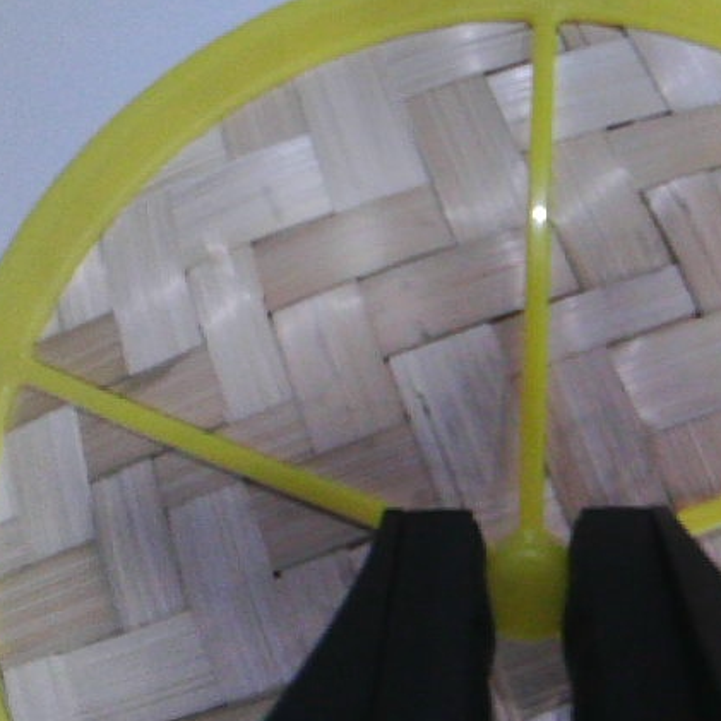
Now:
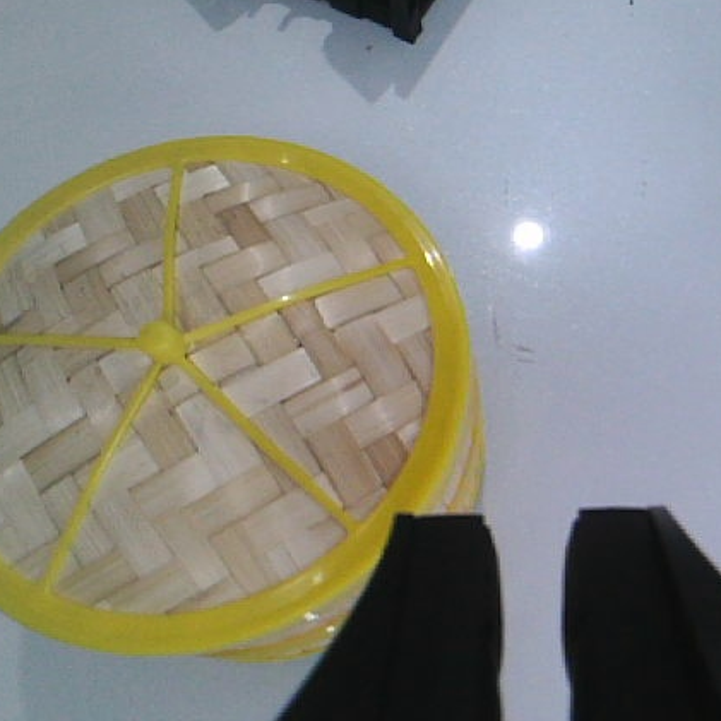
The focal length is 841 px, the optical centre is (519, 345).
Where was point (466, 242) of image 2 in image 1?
hidden
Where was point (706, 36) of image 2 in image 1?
out of view
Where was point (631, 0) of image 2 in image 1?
out of view
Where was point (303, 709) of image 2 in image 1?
on the gripper
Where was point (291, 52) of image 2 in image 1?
out of view
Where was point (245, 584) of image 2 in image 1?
hidden
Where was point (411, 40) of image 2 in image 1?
out of view
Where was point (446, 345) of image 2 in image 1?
hidden
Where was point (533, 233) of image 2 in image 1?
out of view
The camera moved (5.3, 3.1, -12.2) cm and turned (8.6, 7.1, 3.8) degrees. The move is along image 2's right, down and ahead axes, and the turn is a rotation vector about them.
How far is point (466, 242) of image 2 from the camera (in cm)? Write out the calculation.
In image 1: hidden, so can't triangulate
Estimated depth ≈ 51.2 cm
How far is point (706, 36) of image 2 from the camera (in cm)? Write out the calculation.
In image 1: out of view, so can't triangulate
Estimated depth ≈ 56.4 cm
